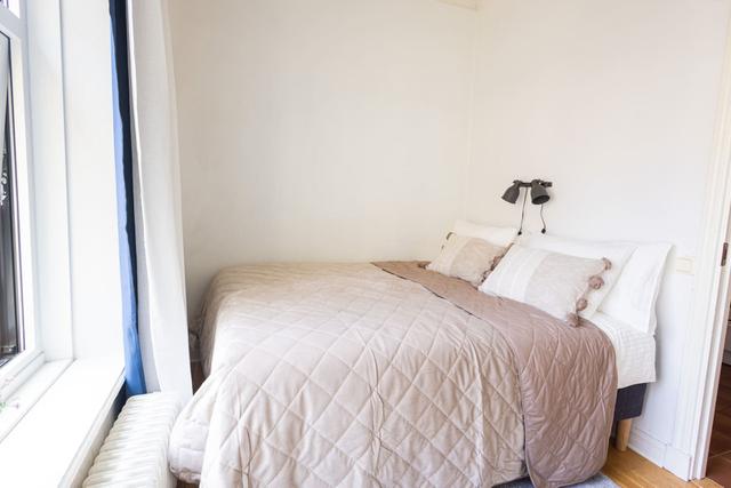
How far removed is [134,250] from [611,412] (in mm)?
2066

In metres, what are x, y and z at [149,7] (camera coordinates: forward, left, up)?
(1.33, 0.74, 0.81)

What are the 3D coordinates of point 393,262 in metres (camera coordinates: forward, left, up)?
(3.02, -0.22, -0.14)

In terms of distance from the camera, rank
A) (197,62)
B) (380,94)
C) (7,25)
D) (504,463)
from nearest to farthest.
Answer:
1. (7,25)
2. (504,463)
3. (197,62)
4. (380,94)

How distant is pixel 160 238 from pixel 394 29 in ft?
8.14

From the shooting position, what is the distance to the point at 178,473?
129 cm

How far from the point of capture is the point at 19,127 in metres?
1.32

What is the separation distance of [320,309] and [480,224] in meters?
1.77

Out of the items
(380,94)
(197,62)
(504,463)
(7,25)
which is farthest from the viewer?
(380,94)

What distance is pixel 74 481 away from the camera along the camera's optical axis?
1.06 m

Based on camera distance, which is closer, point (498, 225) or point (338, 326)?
point (338, 326)

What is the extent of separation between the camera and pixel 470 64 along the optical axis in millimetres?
3250

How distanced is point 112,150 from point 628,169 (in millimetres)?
2391

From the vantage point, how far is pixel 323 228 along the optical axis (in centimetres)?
298

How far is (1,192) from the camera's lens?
1267 millimetres

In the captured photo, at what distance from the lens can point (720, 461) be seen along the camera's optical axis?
189 centimetres

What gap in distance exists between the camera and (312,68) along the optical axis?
2.82 metres

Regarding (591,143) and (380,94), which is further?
(380,94)

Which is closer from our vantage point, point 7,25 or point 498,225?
point 7,25

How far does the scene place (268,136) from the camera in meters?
2.76

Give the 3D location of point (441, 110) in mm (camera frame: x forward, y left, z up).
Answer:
(3219, -627, 1104)

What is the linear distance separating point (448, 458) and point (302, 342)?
2.25 feet

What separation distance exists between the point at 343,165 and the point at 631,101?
1829mm
